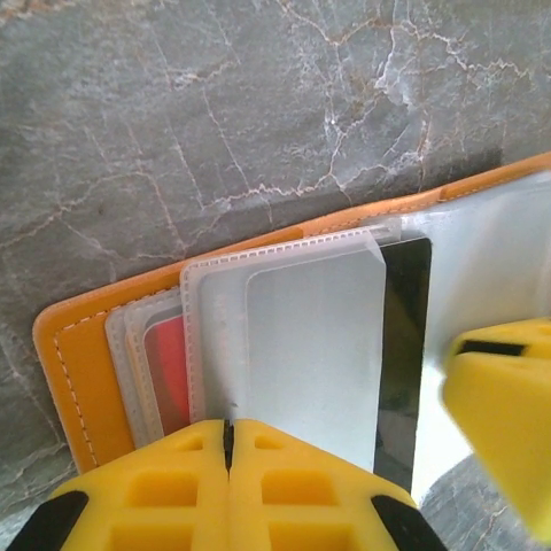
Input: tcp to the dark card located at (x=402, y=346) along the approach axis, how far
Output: 2.8cm
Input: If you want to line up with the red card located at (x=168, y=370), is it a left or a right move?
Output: Left
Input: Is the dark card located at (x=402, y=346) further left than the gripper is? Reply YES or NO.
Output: NO
